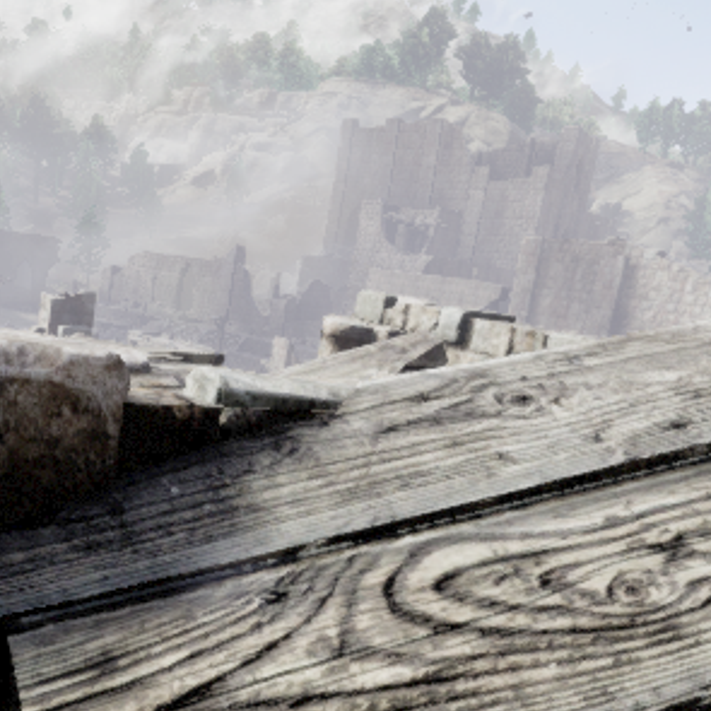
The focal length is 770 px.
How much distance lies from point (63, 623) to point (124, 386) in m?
0.56

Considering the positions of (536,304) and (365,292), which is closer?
(365,292)

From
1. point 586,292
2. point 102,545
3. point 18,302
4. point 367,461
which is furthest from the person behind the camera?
point 18,302

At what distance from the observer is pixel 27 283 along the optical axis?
2864 inches

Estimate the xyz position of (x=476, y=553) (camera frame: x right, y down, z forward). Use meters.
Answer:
(0.24, 0.42, 1.69)

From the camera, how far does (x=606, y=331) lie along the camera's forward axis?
41266 mm

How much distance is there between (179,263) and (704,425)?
63107 millimetres

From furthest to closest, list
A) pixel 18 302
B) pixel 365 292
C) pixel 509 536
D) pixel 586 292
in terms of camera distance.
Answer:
pixel 18 302 → pixel 586 292 → pixel 365 292 → pixel 509 536

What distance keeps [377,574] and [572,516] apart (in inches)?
20.7

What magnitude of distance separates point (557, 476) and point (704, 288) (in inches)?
1545

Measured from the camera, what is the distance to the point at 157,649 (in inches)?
51.3

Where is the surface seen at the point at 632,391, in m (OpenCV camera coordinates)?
(0.76, 0.12, 2.39)

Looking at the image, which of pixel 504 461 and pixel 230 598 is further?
pixel 504 461

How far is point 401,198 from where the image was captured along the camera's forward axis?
246 feet

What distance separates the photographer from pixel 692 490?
2034 millimetres

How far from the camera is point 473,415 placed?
216 cm

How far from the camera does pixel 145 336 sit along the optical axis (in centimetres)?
3734

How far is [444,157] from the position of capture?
239 ft

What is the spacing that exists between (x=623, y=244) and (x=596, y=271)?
1.76m

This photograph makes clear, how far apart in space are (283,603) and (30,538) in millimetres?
552

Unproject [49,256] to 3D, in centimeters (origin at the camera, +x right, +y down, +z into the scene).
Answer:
(-2933, -946, 7041)

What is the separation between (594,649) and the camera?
58.4 inches

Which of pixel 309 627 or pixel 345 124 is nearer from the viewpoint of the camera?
pixel 309 627
